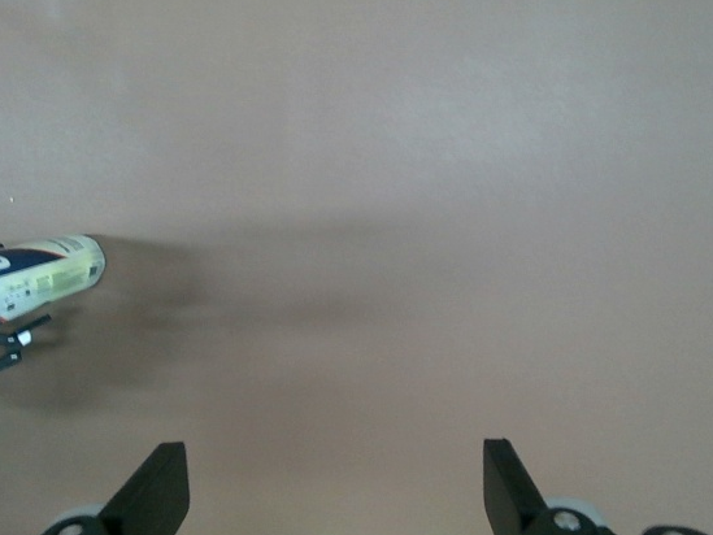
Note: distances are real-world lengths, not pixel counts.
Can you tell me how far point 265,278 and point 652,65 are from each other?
534 mm

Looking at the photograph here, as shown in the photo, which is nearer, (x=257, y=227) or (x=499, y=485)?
(x=499, y=485)

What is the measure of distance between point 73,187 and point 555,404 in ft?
2.285

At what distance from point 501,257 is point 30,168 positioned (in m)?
0.620

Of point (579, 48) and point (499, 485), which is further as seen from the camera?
point (579, 48)

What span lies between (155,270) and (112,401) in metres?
0.208

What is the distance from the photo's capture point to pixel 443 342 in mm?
658

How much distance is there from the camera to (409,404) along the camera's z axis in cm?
68.1

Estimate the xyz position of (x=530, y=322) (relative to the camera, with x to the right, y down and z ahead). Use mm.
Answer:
(225, 71, 643)

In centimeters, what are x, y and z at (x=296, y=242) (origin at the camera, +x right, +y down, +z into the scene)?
(-7.6, -3.3, 64.9)

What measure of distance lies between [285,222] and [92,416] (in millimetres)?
403

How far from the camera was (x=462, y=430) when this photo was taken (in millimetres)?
681

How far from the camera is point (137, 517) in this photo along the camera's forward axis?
0.387ft

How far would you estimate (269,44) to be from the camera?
1.977 feet

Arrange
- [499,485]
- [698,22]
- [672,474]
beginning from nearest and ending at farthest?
[499,485], [698,22], [672,474]

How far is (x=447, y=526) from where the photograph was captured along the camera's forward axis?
713 millimetres

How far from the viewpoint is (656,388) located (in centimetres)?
64.6

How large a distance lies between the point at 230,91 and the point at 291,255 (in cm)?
21.5

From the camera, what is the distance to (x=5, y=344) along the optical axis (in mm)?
656

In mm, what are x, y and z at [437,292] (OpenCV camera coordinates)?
(104, 33, 646)

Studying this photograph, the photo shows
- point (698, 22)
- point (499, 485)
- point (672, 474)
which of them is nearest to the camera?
point (499, 485)

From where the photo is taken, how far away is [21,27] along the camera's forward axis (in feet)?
2.049

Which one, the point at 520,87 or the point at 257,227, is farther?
the point at 257,227
